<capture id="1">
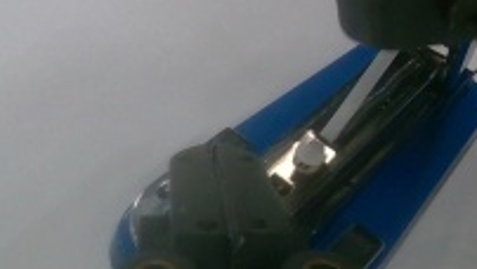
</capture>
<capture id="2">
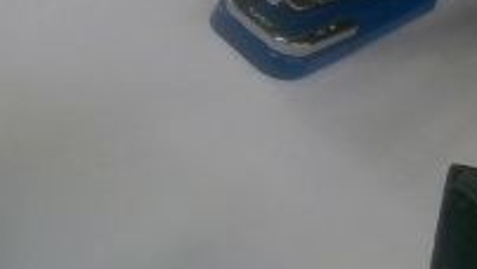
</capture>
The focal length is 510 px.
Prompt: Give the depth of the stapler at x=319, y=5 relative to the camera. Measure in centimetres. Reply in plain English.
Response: The camera is separated from the stapler at x=319, y=5 by 24.9cm.

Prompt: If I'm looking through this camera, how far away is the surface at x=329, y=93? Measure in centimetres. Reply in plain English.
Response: The surface at x=329, y=93 appears at a camera distance of 24.4cm.

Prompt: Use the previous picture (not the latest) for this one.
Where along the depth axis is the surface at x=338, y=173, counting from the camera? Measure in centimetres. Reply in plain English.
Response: From where the picture was taken, the surface at x=338, y=173 is about 12.1cm away.

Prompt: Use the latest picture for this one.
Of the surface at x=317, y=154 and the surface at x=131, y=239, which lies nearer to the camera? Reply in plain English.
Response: Out of the surface at x=317, y=154 and the surface at x=131, y=239, closest to the camera is the surface at x=131, y=239.

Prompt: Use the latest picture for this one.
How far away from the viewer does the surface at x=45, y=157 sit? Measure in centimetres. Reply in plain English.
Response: The camera depth at the surface at x=45, y=157 is 18.0cm.

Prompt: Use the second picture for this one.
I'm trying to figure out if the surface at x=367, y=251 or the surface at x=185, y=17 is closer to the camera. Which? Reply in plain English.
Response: Between the surface at x=367, y=251 and the surface at x=185, y=17, the one closer to the camera is the surface at x=367, y=251.

